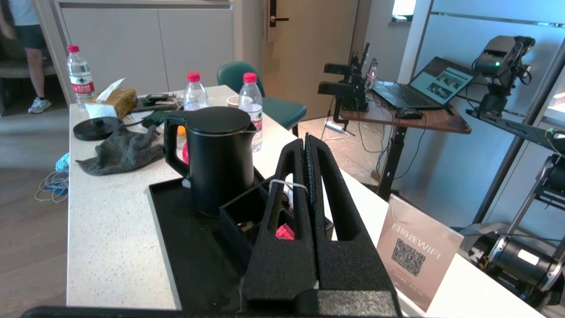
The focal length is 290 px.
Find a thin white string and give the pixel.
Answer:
[288,183]

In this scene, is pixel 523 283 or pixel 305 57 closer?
pixel 523 283

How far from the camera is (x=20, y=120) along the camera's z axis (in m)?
3.06

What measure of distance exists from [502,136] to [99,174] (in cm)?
150.7

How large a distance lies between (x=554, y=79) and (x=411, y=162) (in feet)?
2.35

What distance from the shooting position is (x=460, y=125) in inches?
43.30

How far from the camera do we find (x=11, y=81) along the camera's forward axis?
3548 millimetres

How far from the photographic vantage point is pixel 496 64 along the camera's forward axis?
0.88 metres

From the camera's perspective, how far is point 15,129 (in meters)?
2.89

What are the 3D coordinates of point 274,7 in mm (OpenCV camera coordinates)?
(-63, -1131, 2164)

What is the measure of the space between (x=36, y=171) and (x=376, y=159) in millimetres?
2655

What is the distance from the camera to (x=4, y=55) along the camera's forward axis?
11.156 feet

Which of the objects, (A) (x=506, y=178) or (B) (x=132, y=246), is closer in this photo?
(B) (x=132, y=246)

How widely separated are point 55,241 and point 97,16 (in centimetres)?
132.5

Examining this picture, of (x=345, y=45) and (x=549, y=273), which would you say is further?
(x=345, y=45)

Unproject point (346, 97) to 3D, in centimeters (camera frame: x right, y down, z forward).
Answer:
(27.3, -26.2, 124.0)

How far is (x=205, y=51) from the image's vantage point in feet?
6.88

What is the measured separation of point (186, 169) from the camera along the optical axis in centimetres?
61.7
